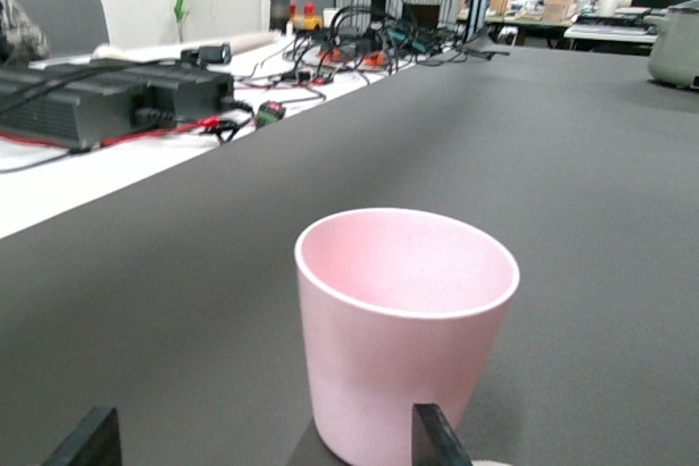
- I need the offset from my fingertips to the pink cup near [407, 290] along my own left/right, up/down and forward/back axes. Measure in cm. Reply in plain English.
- The pink cup is 5.4 centimetres right, 4.0 centimetres up and 5.2 centimetres forward.
